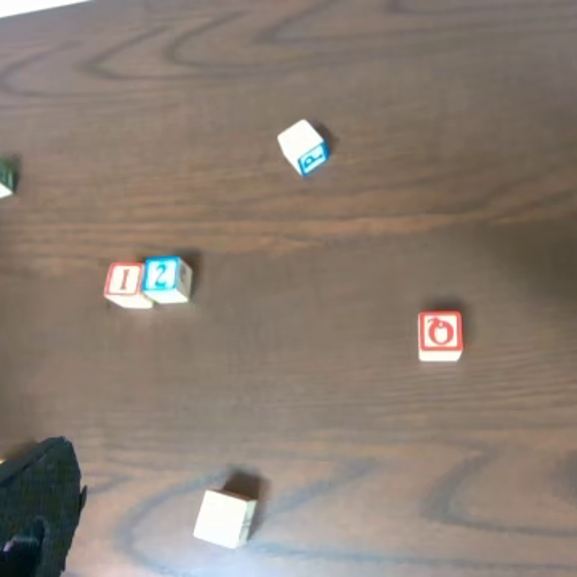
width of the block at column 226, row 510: 4 cm
